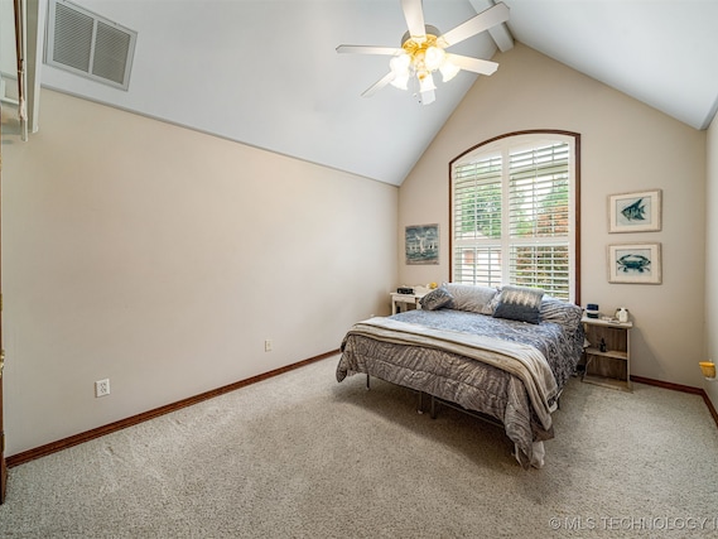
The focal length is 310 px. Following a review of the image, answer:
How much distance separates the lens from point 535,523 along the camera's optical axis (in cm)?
145

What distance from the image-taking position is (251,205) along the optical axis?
126 inches

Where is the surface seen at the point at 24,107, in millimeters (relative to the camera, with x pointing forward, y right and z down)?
(1811, -1806, -878)

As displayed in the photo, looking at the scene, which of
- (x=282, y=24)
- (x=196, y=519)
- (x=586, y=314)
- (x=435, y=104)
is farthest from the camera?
(x=435, y=104)

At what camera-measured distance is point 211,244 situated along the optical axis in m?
2.94

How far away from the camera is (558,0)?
2209 mm

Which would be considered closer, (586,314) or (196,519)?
(196,519)

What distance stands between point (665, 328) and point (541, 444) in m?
2.10

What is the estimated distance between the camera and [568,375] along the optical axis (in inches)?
96.9

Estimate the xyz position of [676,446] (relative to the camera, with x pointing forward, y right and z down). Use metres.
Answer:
(1.94, 2.10, 1.16)

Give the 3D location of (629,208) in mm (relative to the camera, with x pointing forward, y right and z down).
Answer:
(2932, 2667, -596)

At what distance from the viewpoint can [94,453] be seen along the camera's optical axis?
2.15 metres

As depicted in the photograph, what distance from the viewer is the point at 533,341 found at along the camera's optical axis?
7.54 feet

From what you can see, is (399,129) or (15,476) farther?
(399,129)

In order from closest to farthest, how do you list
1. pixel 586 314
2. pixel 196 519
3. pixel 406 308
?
pixel 196 519, pixel 586 314, pixel 406 308

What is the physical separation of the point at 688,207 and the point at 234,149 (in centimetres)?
423

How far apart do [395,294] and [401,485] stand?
9.68ft

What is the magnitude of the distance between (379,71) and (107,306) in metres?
3.16

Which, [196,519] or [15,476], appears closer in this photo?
[196,519]

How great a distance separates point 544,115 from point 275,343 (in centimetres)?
394

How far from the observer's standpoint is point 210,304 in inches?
116

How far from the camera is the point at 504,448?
2007 millimetres

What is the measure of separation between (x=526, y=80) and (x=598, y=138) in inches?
42.8
